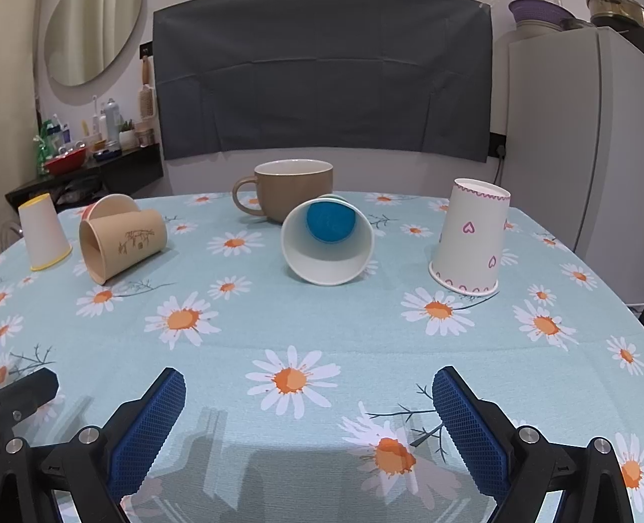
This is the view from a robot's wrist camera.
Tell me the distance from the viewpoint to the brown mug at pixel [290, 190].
Around 344 mm.
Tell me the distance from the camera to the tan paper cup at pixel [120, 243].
Around 251 mm.
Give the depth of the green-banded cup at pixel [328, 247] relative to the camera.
Around 297 mm.
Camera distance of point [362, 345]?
Around 199 mm.
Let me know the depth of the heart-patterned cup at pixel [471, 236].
Around 236 mm.
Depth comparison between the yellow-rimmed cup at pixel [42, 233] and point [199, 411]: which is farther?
The yellow-rimmed cup at pixel [42, 233].
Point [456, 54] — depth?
Around 770 mm.
